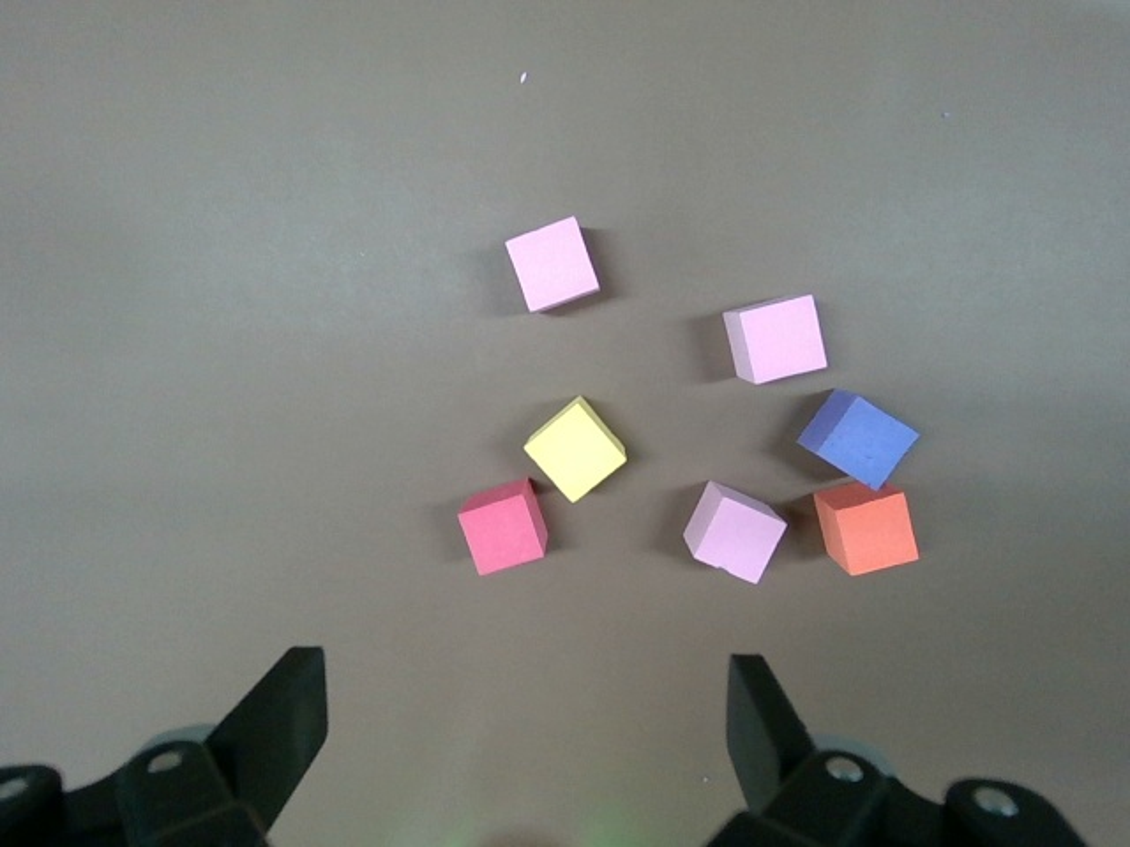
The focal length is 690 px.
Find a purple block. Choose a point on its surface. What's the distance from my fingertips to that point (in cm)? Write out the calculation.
Where the fingertips would meet: pixel (527, 689), depth ≈ 16.4 cm
Purple block: pixel (735, 530), depth ≈ 58.0 cm
Forward = object depth - fingertip depth = 58.0 - 16.4 = 41.6 cm
Right of the fingertips ≈ 15.0 cm
Down from the fingertips ≈ 2.2 cm
Distance = √(forward² + right² + down²) = √(41.6² + 15.0² + 2.2²) = 44.3 cm
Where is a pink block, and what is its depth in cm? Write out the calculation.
Location: (551, 256)
Edges: (540, 229), (566, 302)
Span in pixels = √((566 - 540)² + (302 - 229)²) = 77 px
Actual span ≈ 6.1 cm
Distance from the camera = focal length × actual span / span in pixels = 690 × 6.1 / 77 = 54.7 cm
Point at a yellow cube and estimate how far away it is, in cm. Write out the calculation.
Location: (574, 449)
Edges: (551, 420), (601, 480)
Span in pixels = √((601 - 551)² + (480 - 420)²) = 78 px
Actual span ≈ 6.6 cm
Distance from the camera = focal length × actual span / span in pixels = 690 × 6.6 / 78 = 58.4 cm
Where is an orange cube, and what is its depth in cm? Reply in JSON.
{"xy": [866, 524], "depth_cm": 57.6}
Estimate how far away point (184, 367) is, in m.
0.634
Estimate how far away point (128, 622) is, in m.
0.679
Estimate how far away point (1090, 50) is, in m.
0.567
